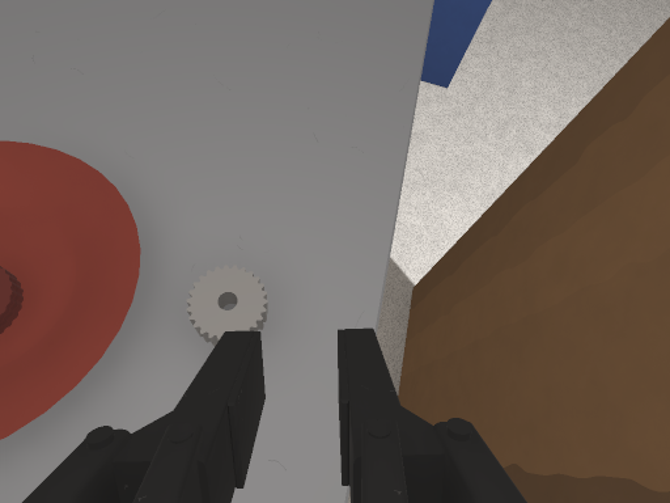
Distance of point column 297, row 143 relative to the gear near column 227, row 294?
a. 84 millimeters
b. 140 millimeters
c. 50 millimeters
-> b
Tell me: point column 84, row 34 or the gear near column 227, row 294, which is nearer the camera?
a. point column 84, row 34
b. the gear near column 227, row 294
-> b
Of the two, point column 665, row 250 and point column 533, row 300, which one is farther back?
a. point column 533, row 300
b. point column 665, row 250
-> a
Hey, which is nearer the camera, point column 297, row 143 or point column 279, row 397?
a. point column 297, row 143
b. point column 279, row 397
-> b
Depth of point column 100, row 303 from the viewer?
a. 135 millimeters
b. 356 millimeters
c. 220 millimeters
d. 579 millimeters
-> c
